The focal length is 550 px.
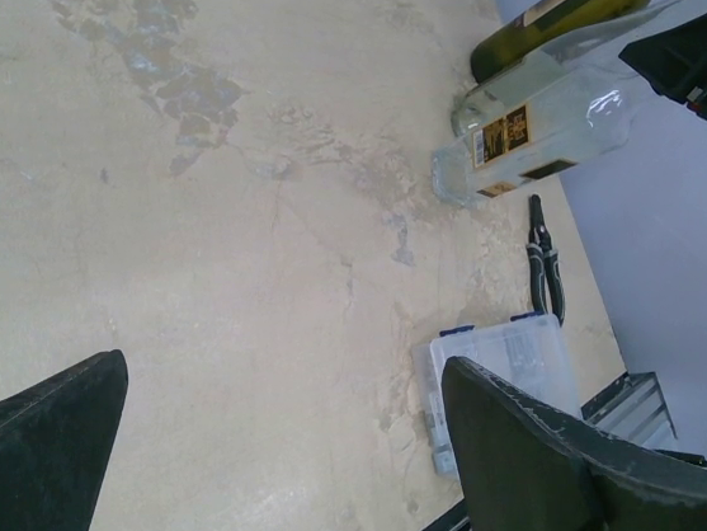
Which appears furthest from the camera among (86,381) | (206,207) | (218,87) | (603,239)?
(603,239)

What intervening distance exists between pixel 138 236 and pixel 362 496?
0.288m

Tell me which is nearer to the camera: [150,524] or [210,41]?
[150,524]

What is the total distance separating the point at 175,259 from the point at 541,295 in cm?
47.0

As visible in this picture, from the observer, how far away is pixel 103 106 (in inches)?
16.15

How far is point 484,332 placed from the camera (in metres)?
0.555

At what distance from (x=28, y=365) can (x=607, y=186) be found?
769 millimetres

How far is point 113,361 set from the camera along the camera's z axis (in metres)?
0.134

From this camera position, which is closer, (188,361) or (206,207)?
(188,361)

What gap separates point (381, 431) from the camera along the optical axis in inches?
19.84

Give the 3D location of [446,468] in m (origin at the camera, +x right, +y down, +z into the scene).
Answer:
(0.088, 0.195, 0.532)

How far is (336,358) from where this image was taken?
492 mm

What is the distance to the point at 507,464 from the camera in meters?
0.101

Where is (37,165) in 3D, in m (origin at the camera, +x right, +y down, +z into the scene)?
(-0.223, -0.070, 0.369)

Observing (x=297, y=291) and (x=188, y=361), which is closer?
(x=188, y=361)

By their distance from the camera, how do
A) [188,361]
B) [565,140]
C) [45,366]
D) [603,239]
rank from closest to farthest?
[45,366], [188,361], [565,140], [603,239]

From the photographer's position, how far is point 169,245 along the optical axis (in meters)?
0.417

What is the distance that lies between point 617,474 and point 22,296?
0.371 metres

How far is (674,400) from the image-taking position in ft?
2.653

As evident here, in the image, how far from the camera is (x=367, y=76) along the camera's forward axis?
607 millimetres

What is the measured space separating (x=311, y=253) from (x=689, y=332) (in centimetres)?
57.4

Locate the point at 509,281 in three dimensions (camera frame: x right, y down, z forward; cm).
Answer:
(18.6, 1.9, 67.7)

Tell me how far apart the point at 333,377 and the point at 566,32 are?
47.2 cm
